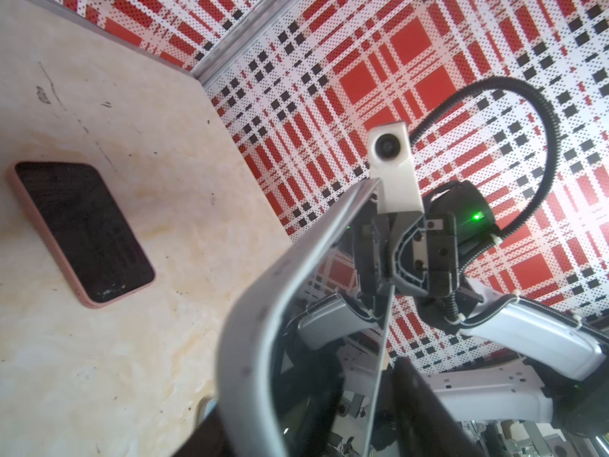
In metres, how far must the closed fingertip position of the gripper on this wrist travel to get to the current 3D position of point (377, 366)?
0.054

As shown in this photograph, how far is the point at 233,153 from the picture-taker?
637mm

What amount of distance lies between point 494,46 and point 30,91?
2.537 ft

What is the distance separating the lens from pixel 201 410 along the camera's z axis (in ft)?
0.976

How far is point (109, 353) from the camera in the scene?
259 mm

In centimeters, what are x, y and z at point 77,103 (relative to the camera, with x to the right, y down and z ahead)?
(-28.9, -15.1, 35.7)

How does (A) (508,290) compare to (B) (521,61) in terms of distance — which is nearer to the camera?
(B) (521,61)

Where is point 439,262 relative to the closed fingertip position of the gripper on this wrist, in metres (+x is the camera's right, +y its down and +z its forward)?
(0.108, -0.023, 0.118)

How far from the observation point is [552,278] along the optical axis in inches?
22.25

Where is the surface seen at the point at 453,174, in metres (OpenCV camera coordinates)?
(0.360, -0.122, 0.588)

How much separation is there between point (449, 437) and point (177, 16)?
0.739 meters

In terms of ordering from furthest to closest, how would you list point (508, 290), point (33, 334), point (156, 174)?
1. point (508, 290)
2. point (156, 174)
3. point (33, 334)

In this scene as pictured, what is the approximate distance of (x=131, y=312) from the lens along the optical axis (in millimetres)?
291

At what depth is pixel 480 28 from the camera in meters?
0.514

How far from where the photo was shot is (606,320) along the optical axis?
0.541 meters

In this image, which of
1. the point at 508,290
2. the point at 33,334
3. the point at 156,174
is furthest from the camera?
the point at 508,290

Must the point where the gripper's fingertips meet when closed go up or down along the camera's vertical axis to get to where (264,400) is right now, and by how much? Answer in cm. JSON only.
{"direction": "up", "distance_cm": 1.8}

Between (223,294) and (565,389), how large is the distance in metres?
0.495

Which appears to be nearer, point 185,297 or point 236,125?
point 185,297

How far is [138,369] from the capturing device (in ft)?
0.886

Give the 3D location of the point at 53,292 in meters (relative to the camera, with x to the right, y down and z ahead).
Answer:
(-0.219, 0.052, 0.247)

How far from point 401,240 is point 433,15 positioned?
0.614 metres

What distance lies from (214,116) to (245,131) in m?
0.101

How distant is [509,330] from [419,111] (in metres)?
0.475

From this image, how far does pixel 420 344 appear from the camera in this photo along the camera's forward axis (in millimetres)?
699

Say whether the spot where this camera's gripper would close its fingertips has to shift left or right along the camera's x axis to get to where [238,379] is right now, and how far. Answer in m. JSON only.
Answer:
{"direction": "left", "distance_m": 0.022}

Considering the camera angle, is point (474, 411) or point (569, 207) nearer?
point (474, 411)
